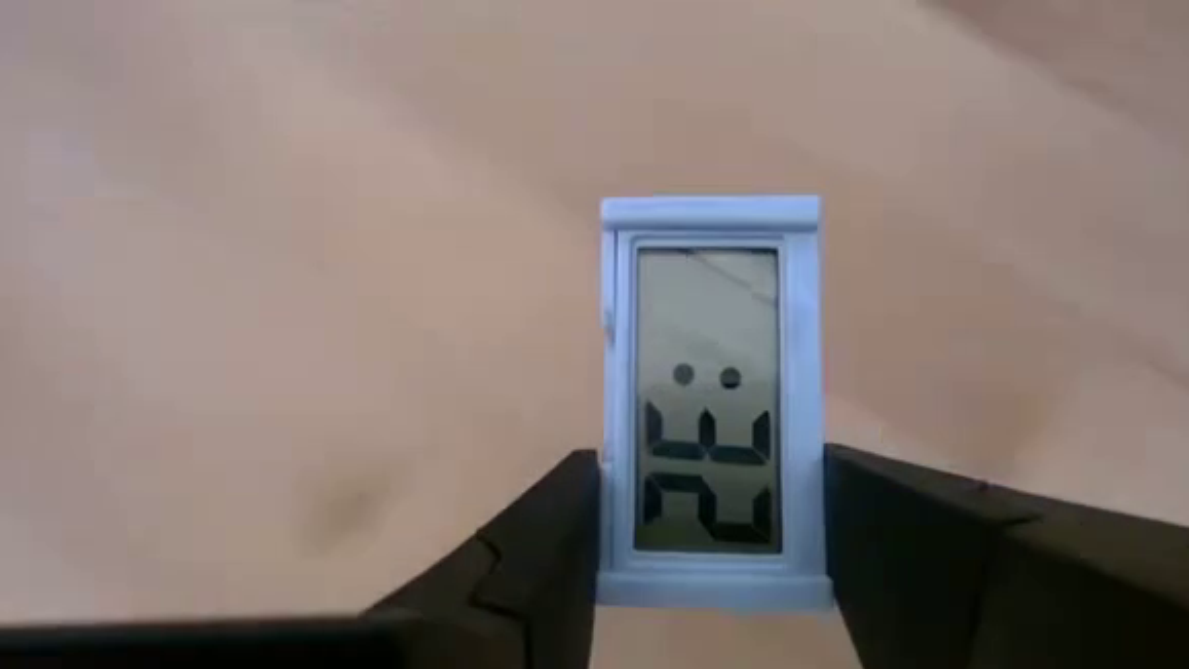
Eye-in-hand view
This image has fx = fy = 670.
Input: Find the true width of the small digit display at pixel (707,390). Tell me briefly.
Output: Edge to edge, the small digit display at pixel (707,390) spans 3.2 cm.
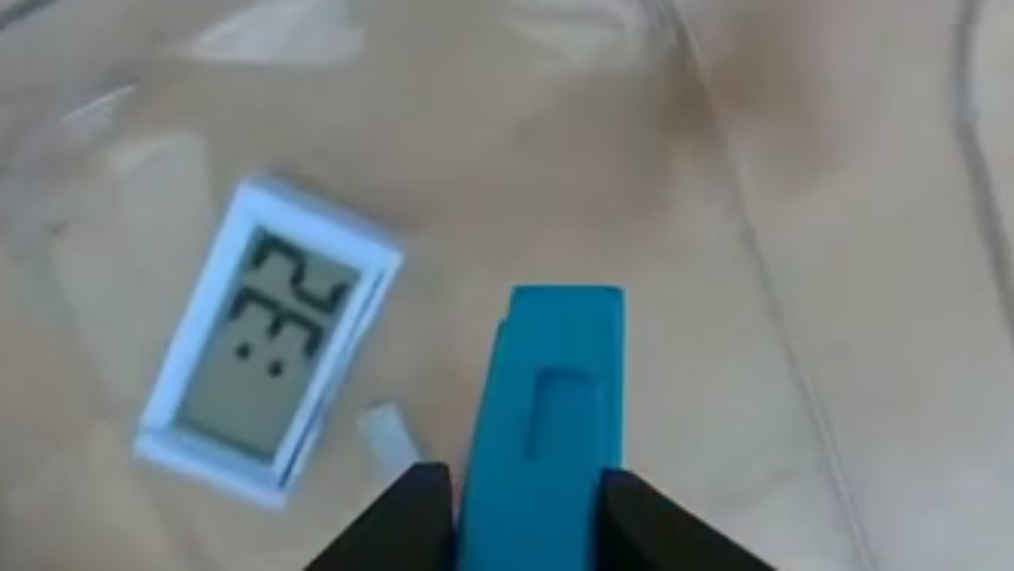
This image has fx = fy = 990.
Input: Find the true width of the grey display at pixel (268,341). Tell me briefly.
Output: Edge to edge, the grey display at pixel (268,341) spans 3.3 cm.
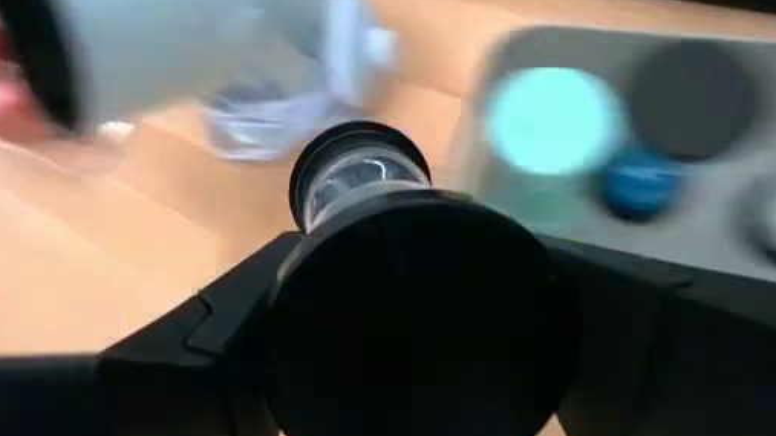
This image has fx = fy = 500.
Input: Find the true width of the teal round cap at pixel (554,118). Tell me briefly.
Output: Edge to edge, the teal round cap at pixel (554,118) spans 4.7 cm.
